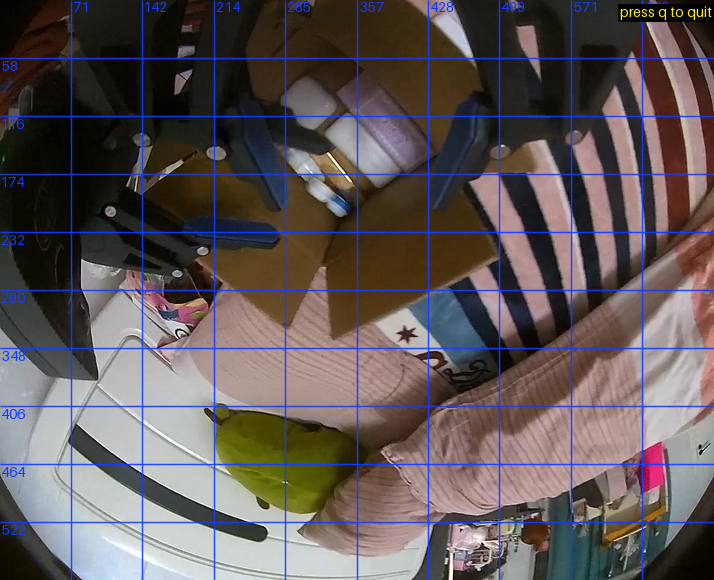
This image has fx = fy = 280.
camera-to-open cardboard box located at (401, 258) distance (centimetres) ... 18
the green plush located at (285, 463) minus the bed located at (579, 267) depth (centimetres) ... 12
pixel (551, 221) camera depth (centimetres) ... 27
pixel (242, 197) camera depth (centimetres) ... 20
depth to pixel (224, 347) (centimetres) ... 37
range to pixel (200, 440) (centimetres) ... 47
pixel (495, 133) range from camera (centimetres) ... 7
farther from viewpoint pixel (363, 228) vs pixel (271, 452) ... pixel (271, 452)
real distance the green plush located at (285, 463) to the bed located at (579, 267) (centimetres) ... 61
